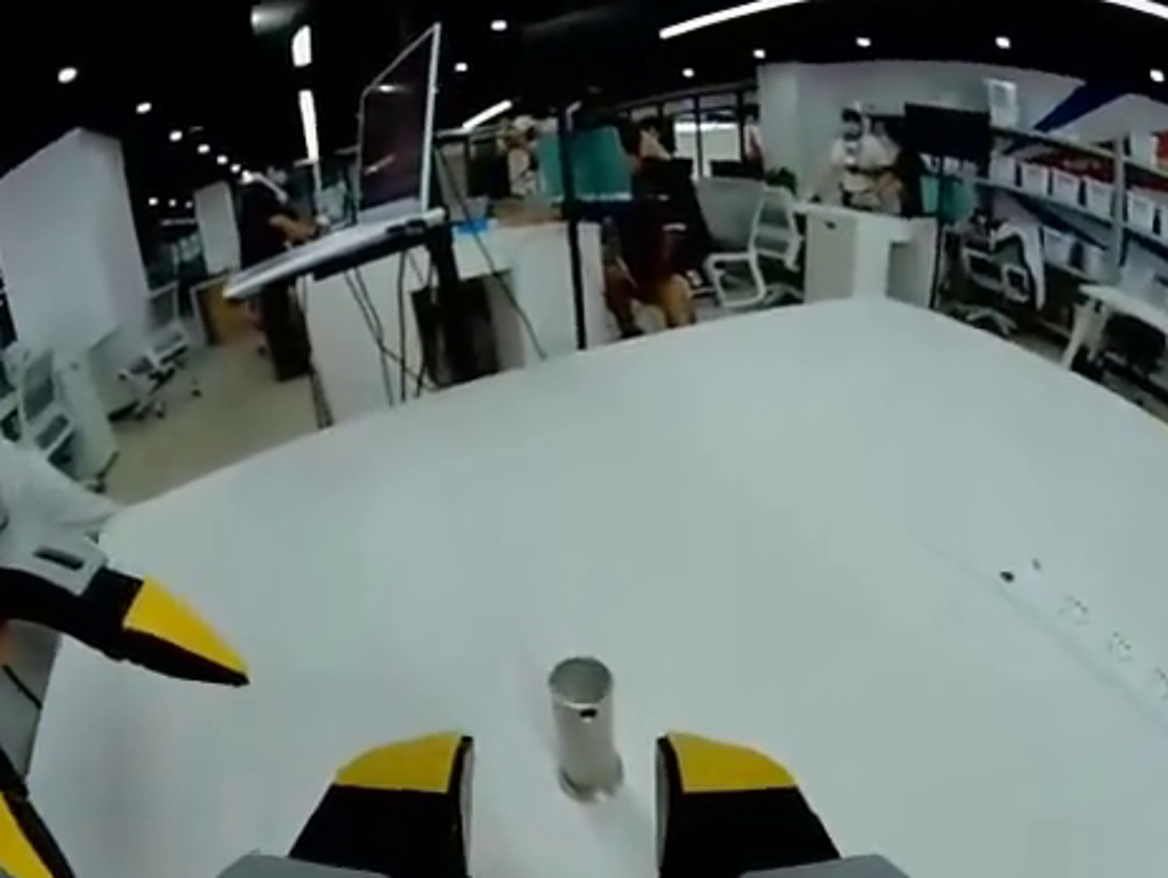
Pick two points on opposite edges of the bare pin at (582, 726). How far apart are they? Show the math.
Actual size ≈ 1.9 cm
Endpoints: (553, 729), (614, 723)
Size in pixels = √((614 - 553)² + (729 - 723)²) = 61 px
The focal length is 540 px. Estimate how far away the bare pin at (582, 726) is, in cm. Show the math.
Distance = focal length · actual size / size in pixels = 540 · 1.9 / 61 = 16.8 cm
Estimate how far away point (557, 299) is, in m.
2.008
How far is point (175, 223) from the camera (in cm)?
338.9
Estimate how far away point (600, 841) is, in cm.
16.9
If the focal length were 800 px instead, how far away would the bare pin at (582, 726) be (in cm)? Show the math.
Distance = focal length · actual size / size in pixels = 800 · 1.9 / 61 = 24.9 cm
